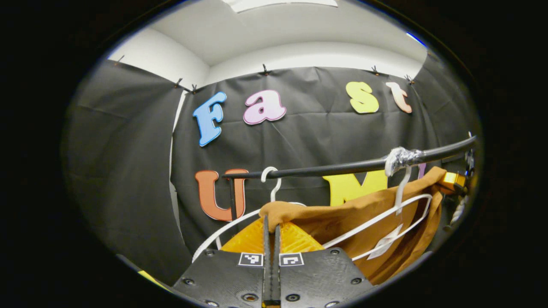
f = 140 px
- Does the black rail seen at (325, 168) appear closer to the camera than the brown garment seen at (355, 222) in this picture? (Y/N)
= N
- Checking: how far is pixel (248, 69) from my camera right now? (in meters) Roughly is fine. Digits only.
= 1.24
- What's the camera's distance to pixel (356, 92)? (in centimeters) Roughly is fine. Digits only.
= 55
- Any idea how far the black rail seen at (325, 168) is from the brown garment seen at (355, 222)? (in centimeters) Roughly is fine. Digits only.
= 10
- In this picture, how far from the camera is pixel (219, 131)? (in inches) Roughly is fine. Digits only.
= 25
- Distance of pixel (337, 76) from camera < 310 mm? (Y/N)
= N
